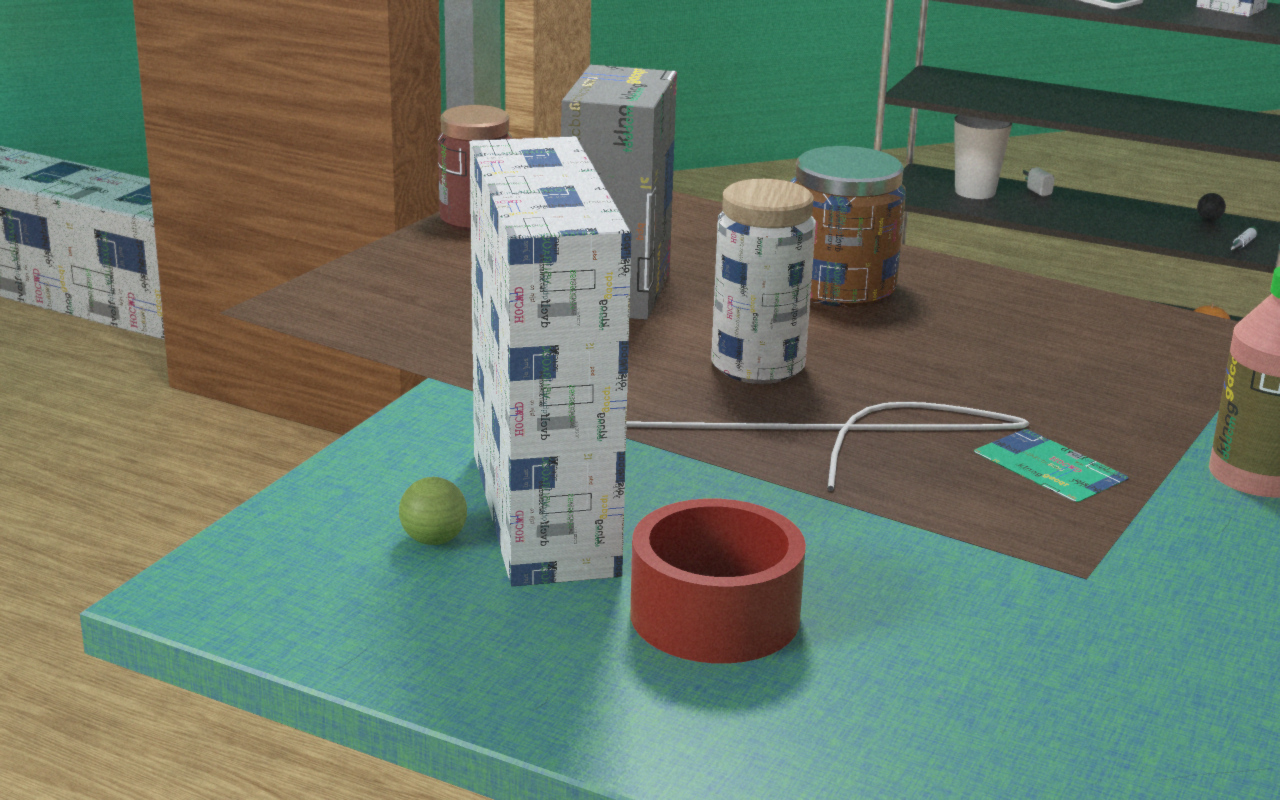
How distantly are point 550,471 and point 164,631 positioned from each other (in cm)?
22.5

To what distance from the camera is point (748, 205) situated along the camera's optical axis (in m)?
1.24

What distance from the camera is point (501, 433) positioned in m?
1.04

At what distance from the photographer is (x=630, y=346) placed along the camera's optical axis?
1347mm

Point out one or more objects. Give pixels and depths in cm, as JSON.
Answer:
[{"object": "box", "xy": [549, 357], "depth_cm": 98.8}, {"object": "card", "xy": [1051, 465], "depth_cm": 119.4}]

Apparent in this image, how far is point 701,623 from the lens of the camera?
973 mm

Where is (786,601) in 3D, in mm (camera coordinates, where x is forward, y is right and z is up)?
(985, 78, -107)

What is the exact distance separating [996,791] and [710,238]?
2.432ft

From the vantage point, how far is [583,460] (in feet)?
3.35

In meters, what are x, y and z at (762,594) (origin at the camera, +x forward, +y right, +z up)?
(0.970, 0.064, -0.102)

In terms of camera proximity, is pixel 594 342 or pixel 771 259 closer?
pixel 594 342

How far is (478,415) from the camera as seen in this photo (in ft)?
3.77

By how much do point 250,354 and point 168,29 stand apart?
0.54 m

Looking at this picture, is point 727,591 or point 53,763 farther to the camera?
point 53,763

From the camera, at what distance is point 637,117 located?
1.32m

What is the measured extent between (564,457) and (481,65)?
9.083ft

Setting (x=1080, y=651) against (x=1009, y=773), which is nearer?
(x=1009, y=773)

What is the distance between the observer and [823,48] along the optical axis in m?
4.27
